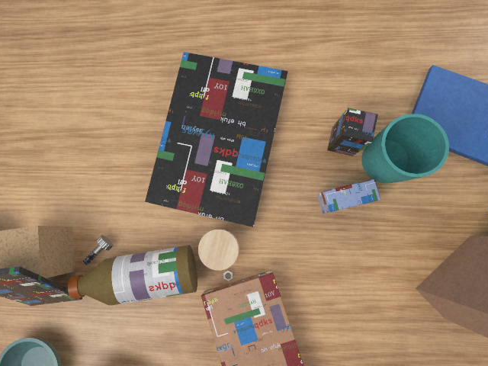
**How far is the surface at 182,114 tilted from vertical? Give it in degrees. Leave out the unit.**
90

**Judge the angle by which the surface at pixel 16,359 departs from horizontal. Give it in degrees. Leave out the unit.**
46

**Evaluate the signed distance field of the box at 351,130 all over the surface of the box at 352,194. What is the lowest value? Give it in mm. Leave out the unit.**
42

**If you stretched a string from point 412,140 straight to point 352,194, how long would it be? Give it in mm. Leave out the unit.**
116

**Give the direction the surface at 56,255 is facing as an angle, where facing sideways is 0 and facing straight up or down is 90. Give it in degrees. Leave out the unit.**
0

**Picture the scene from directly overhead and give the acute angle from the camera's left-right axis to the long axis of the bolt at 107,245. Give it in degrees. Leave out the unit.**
47

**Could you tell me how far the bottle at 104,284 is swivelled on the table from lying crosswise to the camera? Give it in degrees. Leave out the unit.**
10

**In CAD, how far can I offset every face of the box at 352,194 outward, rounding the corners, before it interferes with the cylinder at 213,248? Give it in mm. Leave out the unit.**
129

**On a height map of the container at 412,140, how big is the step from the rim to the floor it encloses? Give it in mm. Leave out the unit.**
90

